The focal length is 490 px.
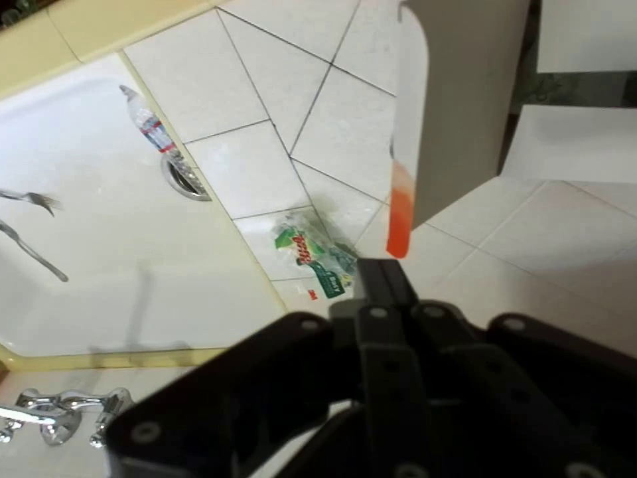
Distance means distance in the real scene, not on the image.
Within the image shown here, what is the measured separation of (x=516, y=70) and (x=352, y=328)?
0.759 ft

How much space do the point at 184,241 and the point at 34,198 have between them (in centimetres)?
30.1

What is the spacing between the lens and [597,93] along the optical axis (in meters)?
0.304

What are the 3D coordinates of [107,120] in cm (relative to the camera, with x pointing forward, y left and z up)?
(71.8, 32.0, 18.0)

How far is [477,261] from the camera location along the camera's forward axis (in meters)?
0.541

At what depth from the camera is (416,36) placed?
0.175m

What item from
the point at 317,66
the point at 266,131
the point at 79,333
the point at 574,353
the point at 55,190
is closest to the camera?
the point at 574,353

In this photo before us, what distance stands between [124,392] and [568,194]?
2.126 ft

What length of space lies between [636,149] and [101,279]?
0.999 meters

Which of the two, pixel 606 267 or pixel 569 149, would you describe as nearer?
pixel 569 149

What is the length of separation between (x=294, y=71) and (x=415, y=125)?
0.261 m

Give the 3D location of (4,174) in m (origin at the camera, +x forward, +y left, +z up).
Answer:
(0.861, 0.578, 0.118)

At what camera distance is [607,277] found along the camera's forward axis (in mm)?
519

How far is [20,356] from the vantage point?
41.08 inches

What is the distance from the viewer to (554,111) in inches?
10.32

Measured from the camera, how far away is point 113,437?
0.080m

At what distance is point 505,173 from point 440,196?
83 mm

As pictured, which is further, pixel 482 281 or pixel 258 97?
pixel 482 281

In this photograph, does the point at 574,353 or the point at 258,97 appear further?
the point at 258,97

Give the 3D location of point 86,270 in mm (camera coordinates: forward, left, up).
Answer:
(1025, 503, -68)

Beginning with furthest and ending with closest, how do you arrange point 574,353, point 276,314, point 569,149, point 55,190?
point 55,190
point 276,314
point 569,149
point 574,353

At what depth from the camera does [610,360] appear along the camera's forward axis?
11.0cm

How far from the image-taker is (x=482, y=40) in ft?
0.709
